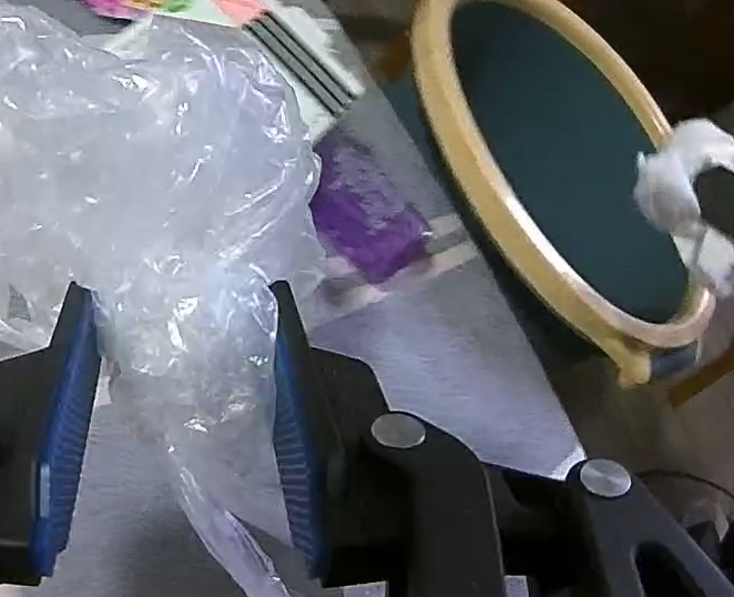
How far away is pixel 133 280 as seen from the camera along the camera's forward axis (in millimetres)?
100

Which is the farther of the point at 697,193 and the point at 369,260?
the point at 369,260

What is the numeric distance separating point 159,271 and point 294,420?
3.1cm

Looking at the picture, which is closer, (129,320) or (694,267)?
(129,320)

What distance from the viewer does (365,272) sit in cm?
26.7

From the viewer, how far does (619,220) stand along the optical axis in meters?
0.491

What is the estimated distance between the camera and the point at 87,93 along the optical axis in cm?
9.6

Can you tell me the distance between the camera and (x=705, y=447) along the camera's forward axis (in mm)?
865

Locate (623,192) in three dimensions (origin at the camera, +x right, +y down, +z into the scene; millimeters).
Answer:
(197, -68, 488)

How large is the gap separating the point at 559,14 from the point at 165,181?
0.420 metres

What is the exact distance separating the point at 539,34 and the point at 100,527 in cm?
41.8

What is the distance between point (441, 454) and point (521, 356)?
9.37 inches

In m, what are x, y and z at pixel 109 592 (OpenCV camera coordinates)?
(-0.066, 0.087, 0.174)

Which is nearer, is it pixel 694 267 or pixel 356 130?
pixel 694 267

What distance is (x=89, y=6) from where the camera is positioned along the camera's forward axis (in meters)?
0.244

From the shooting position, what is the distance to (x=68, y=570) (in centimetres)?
16.9

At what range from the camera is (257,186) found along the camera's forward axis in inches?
4.28

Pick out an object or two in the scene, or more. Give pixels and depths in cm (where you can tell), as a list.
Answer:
- purple packet [365,192]: 25.2 cm
- crumpled clear plastic bag [120,145]
